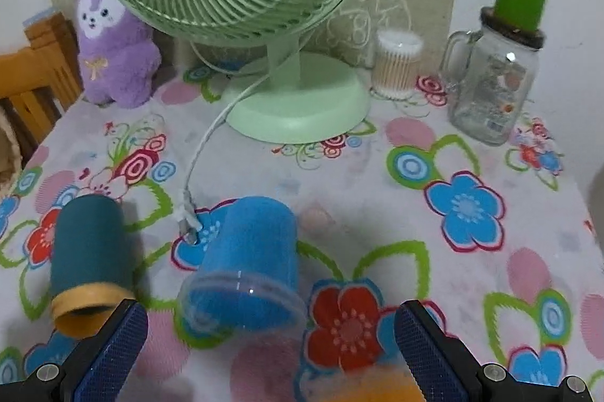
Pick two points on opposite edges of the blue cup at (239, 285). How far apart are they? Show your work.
True size ≈ 8.8 cm
Edges: (231, 205), (244, 330)
Apparent size = sqrt((244 - 231)^2 + (330 - 205)^2) = 126 px
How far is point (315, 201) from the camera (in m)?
0.278
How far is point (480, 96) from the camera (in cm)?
26.9
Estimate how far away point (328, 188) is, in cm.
28.6
